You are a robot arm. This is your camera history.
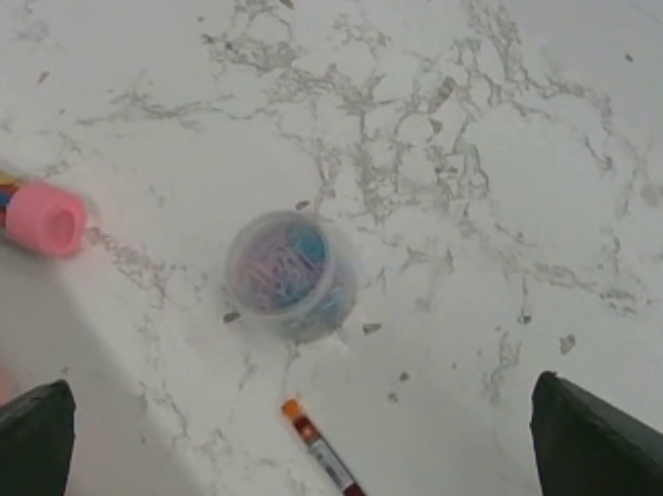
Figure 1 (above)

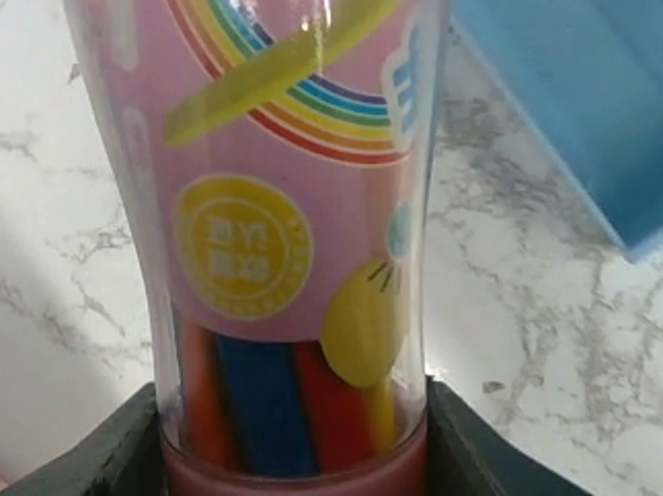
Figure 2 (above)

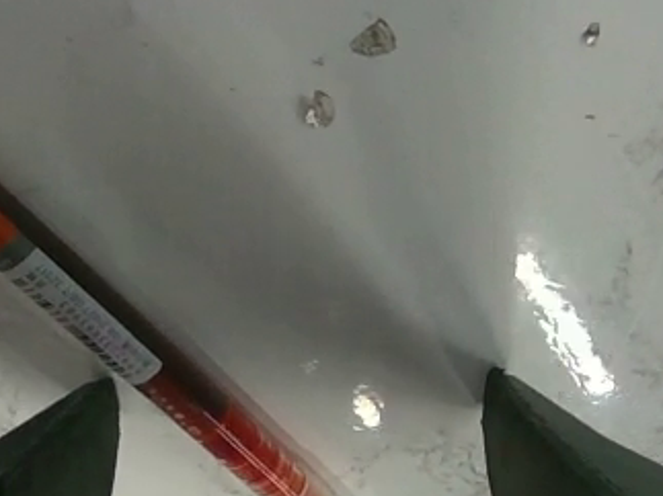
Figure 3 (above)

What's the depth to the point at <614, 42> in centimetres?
It's 10.4 cm away.

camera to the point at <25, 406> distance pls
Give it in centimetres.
Close to 14.9 cm.

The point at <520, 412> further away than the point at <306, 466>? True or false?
False.

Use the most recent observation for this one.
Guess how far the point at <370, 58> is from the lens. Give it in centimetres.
The camera is 10.5 cm from the point at <370, 58>.

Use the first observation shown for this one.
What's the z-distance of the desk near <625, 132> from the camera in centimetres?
That's 44.9 cm.

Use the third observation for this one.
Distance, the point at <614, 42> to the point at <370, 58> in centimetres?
Close to 3.1 cm.

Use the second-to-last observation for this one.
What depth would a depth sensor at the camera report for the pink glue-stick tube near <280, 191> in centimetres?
About 9.4 cm from the camera.

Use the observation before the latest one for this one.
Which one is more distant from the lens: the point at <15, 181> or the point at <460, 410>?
the point at <15, 181>

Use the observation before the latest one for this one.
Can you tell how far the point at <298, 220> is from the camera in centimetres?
Close to 9.6 cm.

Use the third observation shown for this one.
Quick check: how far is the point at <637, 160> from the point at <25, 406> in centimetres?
11.5 cm or so.

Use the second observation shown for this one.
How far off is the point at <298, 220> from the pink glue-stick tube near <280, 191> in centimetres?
It's about 0.4 cm.

